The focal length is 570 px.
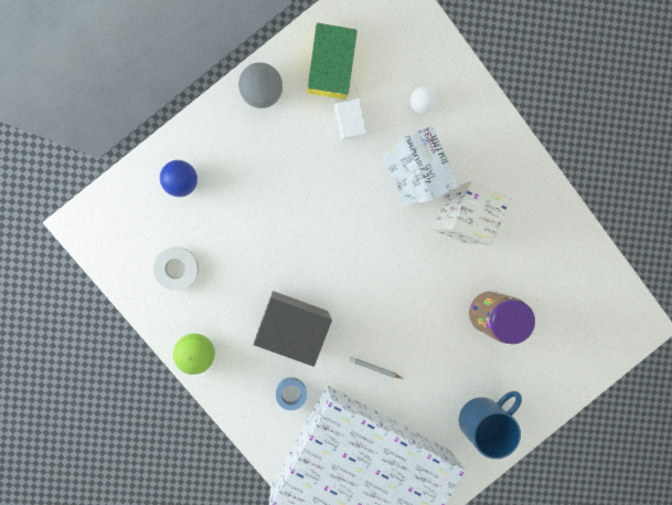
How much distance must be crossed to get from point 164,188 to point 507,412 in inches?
24.76

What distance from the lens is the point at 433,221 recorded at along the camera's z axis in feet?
3.08

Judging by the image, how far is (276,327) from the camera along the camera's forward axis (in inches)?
32.71

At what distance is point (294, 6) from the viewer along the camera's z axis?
1.71 meters

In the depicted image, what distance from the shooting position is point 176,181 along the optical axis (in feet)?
2.79

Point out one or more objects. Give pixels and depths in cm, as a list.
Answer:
- block (350, 119): 89.4 cm
- sponge (331, 61): 87.7 cm
- ball (423, 100): 89.2 cm

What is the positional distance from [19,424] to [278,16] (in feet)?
4.71

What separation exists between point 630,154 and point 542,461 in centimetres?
100.9

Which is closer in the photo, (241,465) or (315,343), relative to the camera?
(315,343)

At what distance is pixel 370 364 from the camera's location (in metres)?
0.94

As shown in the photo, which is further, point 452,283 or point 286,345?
point 452,283

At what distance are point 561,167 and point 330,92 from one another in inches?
45.15

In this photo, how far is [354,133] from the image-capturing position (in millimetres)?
896

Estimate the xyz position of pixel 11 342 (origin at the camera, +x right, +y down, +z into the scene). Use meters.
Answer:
(-0.960, 0.264, 1.677)

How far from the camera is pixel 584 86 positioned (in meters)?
1.79

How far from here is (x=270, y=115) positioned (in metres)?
0.91

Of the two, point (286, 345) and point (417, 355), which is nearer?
point (286, 345)

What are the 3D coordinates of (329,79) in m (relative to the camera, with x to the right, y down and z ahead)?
(-0.010, -0.262, 0.878)
